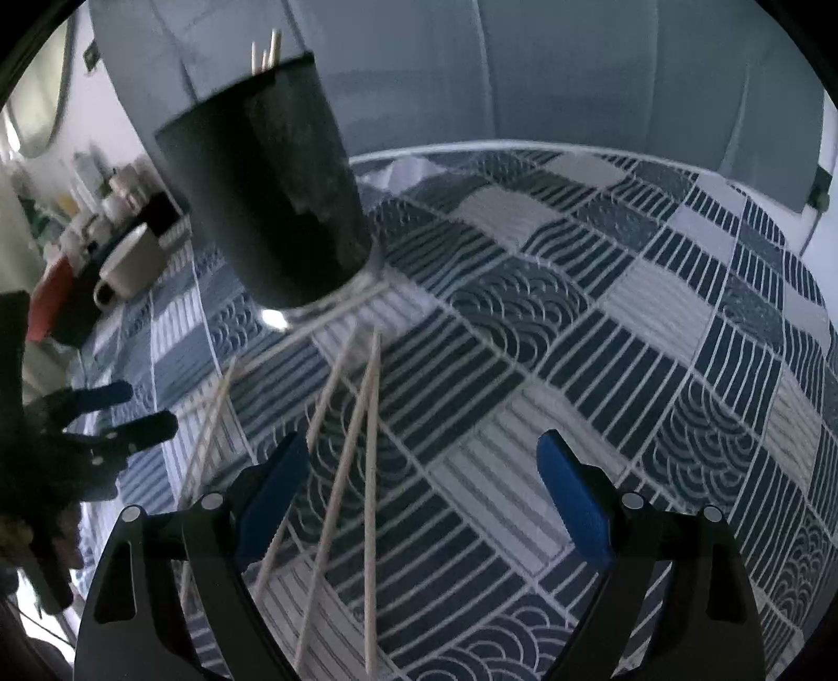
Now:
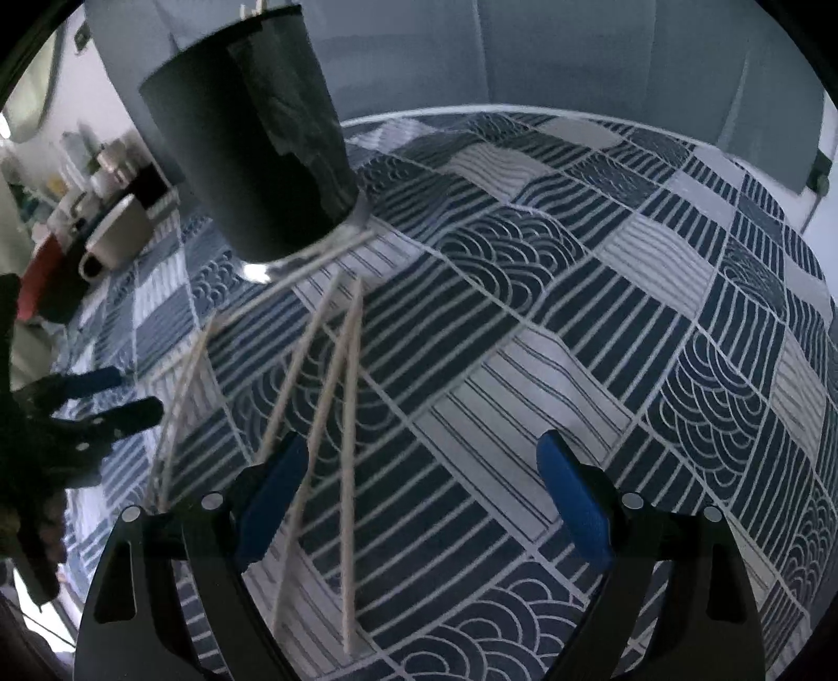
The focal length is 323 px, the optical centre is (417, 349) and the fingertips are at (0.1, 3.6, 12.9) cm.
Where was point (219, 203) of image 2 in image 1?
[238, 255]
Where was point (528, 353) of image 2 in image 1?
[533, 409]
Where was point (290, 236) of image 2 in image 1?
[309, 288]
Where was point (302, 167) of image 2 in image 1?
[319, 225]
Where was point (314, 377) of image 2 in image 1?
[336, 428]
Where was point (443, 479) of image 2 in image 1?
[455, 523]
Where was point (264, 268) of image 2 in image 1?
[283, 316]
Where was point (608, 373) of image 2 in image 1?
[607, 424]
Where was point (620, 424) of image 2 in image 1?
[615, 470]
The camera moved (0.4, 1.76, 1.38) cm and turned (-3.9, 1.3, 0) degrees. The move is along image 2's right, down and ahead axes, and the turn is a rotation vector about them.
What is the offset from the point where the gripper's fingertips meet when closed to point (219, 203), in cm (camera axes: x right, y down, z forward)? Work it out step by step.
Match in image 1: (238, 255)
Lens distortion: too large to triangulate
Estimated depth ≈ 15.3 cm
Right of the camera ≈ -11.9 cm
Down from the camera ≈ -8.8 cm
Offset = (right, down, depth) - fingertips = (-11.9, -8.8, 15.3) - (0.1, 3.6, 12.9) = (-12.0, -12.4, 2.4) cm
Would the fingertips close on that exact spot? no
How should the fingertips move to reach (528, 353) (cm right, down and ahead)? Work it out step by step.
Match in image 1: (533, 409)
Lens distortion: too large to triangulate
Estimated depth ≈ 14.5 cm
Right of the camera ≈ 5.2 cm
Down from the camera ≈ 0.2 cm
Offset = (right, down, depth) - fingertips = (5.2, 0.2, 14.5) - (0.1, 3.6, 12.9) = (5.1, -3.4, 1.6) cm
Would the fingertips close on that exact spot? no
